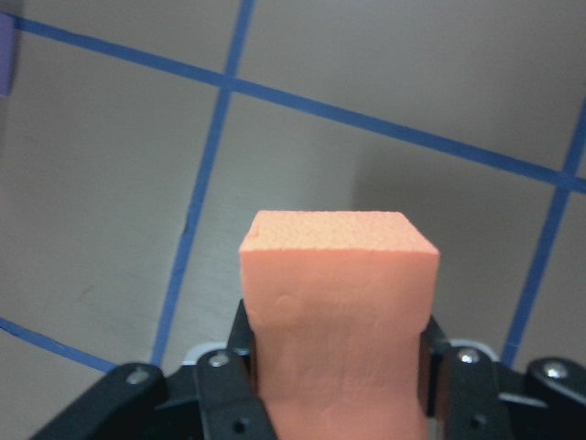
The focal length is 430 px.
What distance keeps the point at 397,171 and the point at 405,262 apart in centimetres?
18.3

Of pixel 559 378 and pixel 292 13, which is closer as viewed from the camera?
pixel 559 378

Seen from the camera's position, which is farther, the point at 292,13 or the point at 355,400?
the point at 292,13

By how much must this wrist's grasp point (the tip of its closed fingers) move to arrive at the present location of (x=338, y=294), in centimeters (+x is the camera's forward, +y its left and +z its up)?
(-3.4, 0.0, 1.6)

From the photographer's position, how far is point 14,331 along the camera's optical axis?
0.347m

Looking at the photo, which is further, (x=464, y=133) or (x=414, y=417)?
(x=464, y=133)

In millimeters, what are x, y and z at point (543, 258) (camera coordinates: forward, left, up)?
(288, -164, -27)

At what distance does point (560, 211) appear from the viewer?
11.24 inches

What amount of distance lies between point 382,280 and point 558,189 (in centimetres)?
22.1

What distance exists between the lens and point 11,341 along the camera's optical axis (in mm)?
349

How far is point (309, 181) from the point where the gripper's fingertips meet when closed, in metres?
0.161

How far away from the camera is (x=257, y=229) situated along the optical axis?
0.471ft

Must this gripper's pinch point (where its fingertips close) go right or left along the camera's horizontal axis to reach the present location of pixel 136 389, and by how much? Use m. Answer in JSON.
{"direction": "left", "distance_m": 0.050}

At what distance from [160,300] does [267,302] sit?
8.97 inches

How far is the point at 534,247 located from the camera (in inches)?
11.37

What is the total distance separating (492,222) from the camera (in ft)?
0.956

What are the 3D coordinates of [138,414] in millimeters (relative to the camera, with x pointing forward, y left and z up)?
(98, 37, -45)

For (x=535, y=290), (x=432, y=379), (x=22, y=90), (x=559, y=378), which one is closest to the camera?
(x=559, y=378)

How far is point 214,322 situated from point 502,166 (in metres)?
0.233

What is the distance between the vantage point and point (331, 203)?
1.002ft

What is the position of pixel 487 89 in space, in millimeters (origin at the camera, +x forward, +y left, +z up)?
(286, -125, 86)

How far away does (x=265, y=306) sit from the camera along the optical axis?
0.126 meters

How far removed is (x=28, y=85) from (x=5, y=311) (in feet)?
0.596

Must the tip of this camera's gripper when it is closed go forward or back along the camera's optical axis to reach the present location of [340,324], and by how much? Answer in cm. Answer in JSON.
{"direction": "back", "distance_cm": 3.3}

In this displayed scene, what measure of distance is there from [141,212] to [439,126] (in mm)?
226

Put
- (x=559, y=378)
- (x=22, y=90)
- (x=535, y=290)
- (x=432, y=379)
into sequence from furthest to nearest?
1. (x=22, y=90)
2. (x=535, y=290)
3. (x=432, y=379)
4. (x=559, y=378)

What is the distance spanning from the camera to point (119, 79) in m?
0.320
